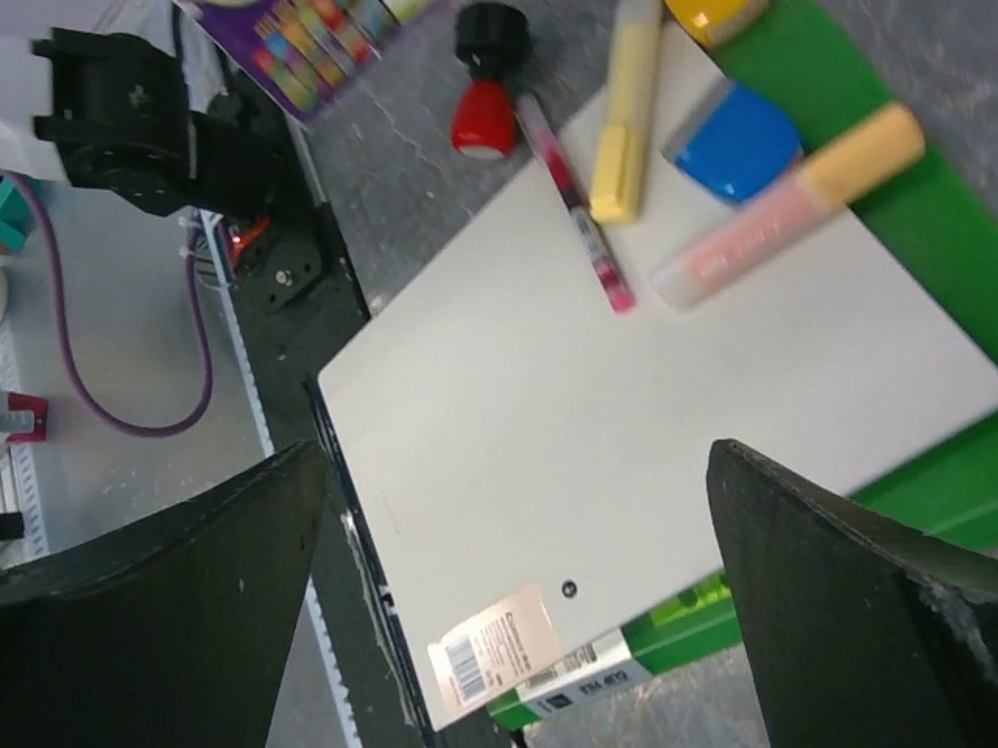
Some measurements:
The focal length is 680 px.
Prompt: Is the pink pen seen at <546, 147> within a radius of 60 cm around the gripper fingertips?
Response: yes

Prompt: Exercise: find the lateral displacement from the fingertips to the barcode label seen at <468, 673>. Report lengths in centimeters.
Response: left by 2.6 cm

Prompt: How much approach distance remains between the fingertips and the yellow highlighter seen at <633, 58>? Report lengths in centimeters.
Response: 25.0 cm

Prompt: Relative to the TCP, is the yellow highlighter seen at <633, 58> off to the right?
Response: yes

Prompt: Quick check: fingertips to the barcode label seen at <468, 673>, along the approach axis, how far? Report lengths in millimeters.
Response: 18 mm

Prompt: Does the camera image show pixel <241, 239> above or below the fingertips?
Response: above

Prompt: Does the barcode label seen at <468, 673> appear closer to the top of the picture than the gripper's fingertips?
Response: no

